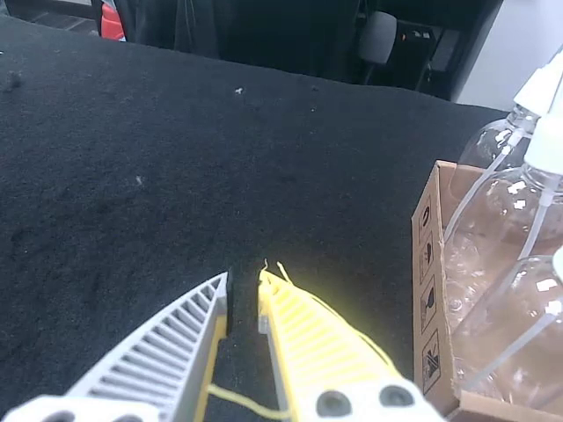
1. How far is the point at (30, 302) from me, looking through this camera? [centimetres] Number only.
22.4
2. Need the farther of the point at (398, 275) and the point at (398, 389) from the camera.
point at (398, 275)
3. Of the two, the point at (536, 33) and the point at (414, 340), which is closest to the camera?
point at (414, 340)
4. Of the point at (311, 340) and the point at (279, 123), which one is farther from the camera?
point at (279, 123)
